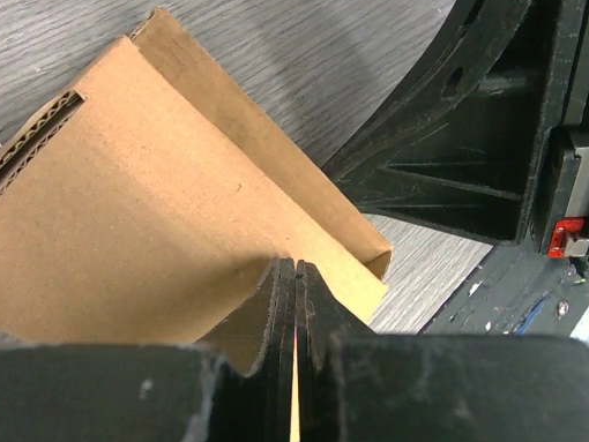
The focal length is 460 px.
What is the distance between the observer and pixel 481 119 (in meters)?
0.131

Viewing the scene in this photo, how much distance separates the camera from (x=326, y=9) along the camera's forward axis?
0.190m

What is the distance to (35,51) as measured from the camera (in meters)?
0.135

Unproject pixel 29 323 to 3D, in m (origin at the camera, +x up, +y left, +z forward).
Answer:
(-0.026, 0.068, 0.117)

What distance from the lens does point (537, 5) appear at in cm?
9.7

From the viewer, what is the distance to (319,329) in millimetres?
88

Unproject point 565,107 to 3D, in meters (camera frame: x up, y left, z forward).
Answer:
(0.028, -0.067, 0.110)

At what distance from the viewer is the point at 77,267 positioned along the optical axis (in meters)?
0.120

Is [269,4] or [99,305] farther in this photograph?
[269,4]

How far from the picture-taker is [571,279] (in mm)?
309

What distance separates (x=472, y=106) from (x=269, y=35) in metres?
0.088

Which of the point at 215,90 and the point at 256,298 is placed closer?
the point at 256,298

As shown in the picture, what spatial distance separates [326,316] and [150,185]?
0.063 metres

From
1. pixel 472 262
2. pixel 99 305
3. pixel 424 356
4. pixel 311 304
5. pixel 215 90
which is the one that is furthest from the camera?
pixel 472 262

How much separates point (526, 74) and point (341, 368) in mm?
106

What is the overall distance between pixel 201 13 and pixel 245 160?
0.206ft

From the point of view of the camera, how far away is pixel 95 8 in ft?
0.470

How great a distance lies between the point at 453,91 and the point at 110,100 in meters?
0.092

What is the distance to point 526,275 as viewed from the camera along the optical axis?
28.3 centimetres

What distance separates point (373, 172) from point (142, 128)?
7.8 centimetres

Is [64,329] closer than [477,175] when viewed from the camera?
Yes

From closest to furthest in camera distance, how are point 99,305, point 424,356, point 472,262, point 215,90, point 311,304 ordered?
point 424,356
point 311,304
point 99,305
point 215,90
point 472,262

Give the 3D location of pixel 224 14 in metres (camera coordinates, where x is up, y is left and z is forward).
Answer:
(0.076, 0.026, 0.166)
